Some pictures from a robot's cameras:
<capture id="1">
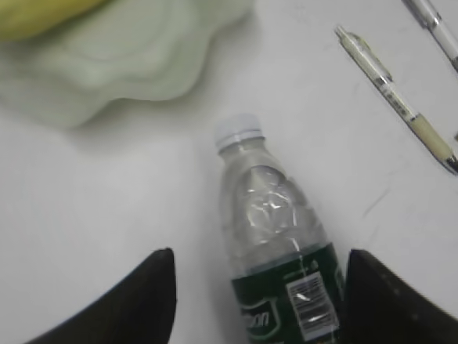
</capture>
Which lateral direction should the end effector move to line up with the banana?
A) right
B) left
B
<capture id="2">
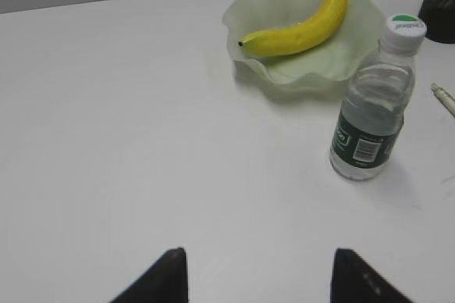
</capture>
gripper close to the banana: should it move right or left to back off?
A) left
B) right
A
